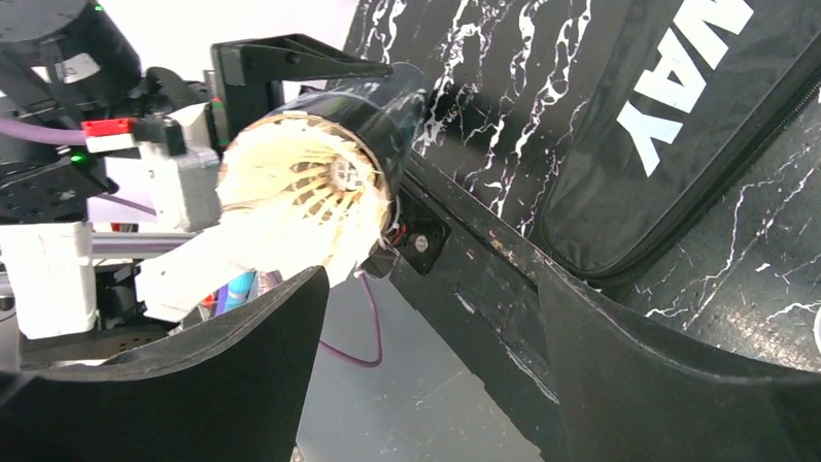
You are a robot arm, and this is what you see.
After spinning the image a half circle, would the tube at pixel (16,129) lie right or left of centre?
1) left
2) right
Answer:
2
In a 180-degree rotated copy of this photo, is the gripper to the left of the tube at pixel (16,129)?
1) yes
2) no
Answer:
1
